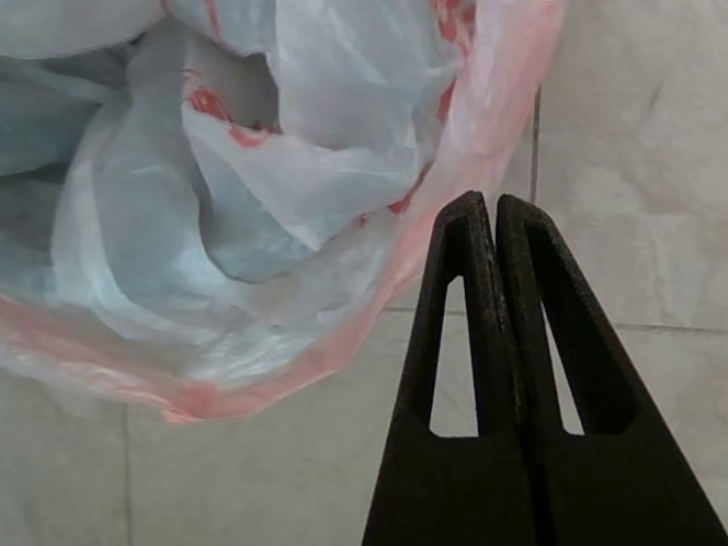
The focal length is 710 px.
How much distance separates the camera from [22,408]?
593mm

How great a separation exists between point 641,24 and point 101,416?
1.589 ft

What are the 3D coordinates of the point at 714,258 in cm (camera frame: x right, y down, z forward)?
(22.1, -0.9, 42.3)

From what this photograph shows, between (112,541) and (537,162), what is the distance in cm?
44.8

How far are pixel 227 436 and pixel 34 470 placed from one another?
17.7 centimetres

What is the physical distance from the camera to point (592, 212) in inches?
17.24

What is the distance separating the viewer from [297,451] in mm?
529

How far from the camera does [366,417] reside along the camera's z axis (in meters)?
0.509

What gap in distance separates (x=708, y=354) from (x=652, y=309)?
4.7 cm

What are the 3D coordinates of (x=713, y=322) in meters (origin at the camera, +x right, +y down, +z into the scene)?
(0.224, 0.032, 0.432)

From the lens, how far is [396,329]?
489mm

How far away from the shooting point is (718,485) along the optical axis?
451 millimetres

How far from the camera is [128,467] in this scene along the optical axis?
22.60 inches

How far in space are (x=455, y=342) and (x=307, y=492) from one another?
16.1 centimetres

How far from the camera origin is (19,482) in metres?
0.608

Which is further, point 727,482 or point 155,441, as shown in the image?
point 155,441

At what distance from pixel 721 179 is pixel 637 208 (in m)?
0.054

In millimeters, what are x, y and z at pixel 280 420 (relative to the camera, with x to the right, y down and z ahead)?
(-61, 108, 529)

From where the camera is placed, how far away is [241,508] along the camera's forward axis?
0.552 m
